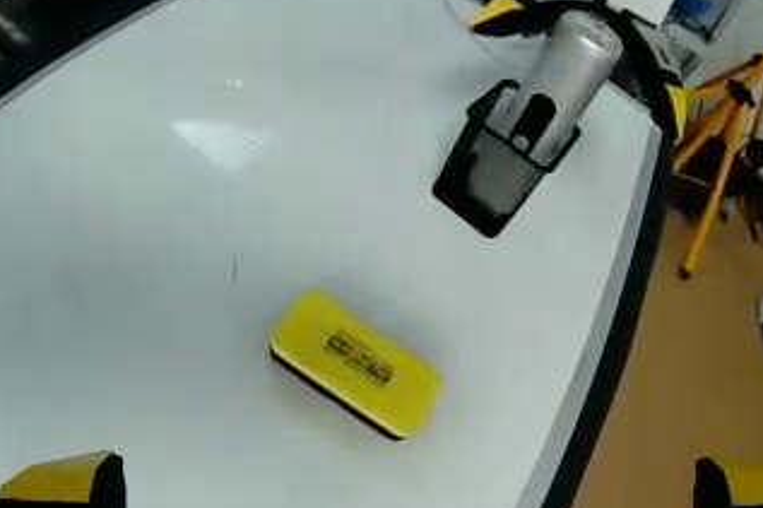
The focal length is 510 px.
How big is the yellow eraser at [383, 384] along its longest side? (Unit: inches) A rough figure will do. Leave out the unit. 4
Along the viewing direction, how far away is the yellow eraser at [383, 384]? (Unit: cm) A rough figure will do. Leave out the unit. 31
